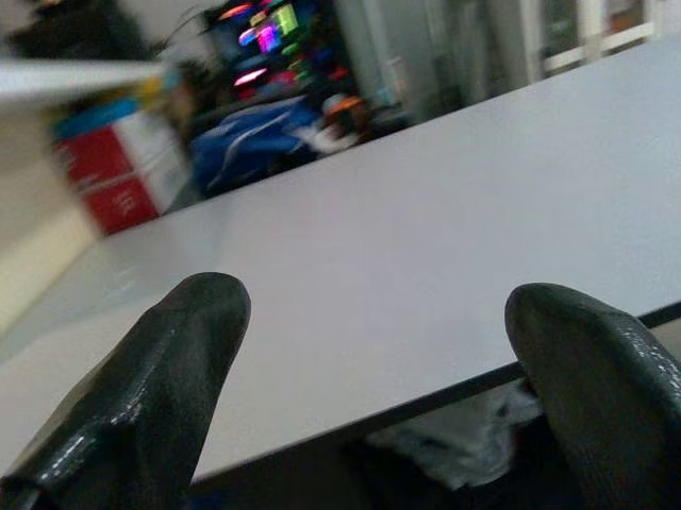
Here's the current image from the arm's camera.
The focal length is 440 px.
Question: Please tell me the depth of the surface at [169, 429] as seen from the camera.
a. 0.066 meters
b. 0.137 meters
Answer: a

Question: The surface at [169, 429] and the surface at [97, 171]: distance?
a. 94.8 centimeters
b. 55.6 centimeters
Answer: a

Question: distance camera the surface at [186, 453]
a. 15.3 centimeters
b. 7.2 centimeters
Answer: b

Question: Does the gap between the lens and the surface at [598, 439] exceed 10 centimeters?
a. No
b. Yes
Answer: a

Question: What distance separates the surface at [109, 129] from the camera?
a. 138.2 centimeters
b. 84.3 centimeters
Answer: b

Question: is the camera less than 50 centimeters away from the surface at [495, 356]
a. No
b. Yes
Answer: b

